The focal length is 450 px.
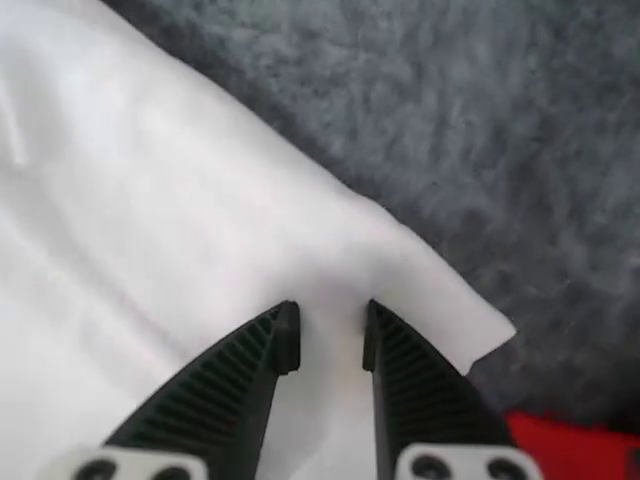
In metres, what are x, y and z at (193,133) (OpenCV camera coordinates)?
(-0.032, -0.026, 0.108)

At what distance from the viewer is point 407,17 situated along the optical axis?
0.105 metres

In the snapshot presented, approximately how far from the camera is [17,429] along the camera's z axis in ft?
0.419

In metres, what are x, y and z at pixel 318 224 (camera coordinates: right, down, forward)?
(-0.003, -0.004, 0.115)

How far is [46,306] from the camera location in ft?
0.386

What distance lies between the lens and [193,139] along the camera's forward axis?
0.108m

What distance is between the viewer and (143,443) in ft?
0.264

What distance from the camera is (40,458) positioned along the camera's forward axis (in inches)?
5.14

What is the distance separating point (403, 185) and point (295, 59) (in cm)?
4.0

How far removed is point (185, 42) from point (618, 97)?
10.7 centimetres

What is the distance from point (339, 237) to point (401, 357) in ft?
0.111

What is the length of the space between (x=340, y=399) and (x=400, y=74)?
3.55 inches

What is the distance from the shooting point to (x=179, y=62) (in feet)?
0.345

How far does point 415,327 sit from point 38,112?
0.108 m

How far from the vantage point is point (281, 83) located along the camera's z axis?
0.108 m

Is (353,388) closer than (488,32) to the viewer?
No

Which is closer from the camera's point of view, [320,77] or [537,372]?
[320,77]

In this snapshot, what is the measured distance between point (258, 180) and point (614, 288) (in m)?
0.103

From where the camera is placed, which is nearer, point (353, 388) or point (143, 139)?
point (143, 139)

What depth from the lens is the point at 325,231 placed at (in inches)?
4.57

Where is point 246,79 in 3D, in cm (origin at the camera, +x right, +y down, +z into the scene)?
(-2.0, -3.8, 10.7)
